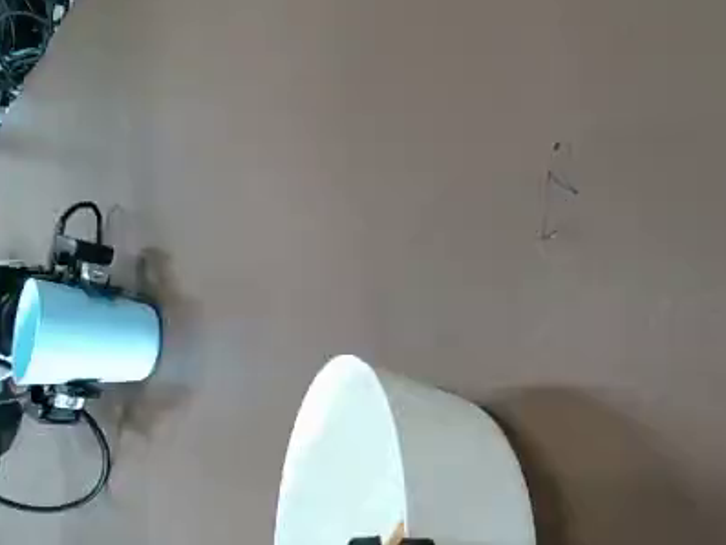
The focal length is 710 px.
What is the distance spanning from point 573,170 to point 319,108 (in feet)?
0.582

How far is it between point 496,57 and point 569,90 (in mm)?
41

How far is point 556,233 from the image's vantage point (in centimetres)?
21.9

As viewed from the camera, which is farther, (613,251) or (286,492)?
(286,492)

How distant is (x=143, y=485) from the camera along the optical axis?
0.526m

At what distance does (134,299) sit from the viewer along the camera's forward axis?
0.539 m

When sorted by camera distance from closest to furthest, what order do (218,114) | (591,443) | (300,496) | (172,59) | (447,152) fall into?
(591,443), (300,496), (447,152), (218,114), (172,59)

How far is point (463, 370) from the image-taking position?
0.249m

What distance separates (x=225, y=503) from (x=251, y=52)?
26.8 cm

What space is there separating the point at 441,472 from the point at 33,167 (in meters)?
1.026

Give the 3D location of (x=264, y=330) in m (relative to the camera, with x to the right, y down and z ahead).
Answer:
(-0.052, 0.032, 0.388)

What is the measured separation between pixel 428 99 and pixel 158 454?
34.2cm

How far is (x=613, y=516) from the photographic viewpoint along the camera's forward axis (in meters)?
0.186

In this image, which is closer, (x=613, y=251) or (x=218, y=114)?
(x=613, y=251)

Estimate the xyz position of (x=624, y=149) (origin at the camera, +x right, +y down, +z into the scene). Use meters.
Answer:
(0.076, -0.036, 0.202)

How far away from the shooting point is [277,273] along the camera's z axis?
1.256 ft

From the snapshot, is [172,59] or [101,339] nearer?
[101,339]

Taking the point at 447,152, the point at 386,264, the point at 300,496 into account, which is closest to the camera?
the point at 300,496

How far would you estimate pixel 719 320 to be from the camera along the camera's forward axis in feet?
0.556

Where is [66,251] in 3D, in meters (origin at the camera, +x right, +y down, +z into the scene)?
(-0.217, -0.014, 0.549)

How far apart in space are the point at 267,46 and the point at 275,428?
219mm

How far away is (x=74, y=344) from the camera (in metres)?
0.486

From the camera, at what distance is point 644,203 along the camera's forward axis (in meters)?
0.194
